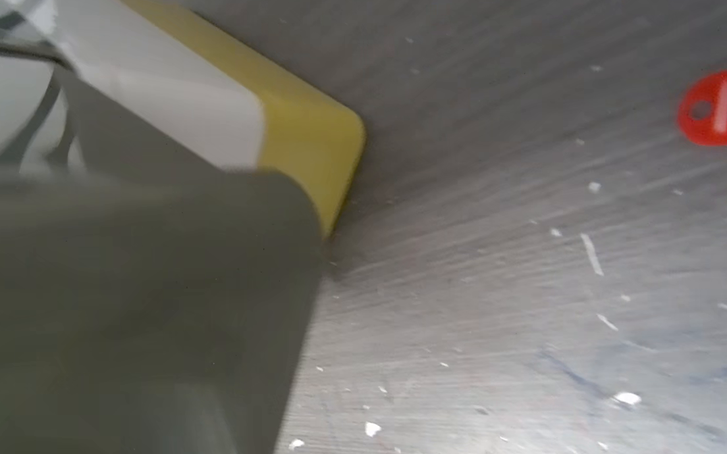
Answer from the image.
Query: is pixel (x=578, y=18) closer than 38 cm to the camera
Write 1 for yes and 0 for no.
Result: 1
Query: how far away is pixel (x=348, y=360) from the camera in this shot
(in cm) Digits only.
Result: 27.0
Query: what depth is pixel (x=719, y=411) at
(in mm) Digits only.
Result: 163
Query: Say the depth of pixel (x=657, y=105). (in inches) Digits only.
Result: 6.8
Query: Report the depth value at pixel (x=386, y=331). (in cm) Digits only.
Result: 25.1
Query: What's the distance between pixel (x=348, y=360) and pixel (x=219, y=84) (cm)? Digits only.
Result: 16.7
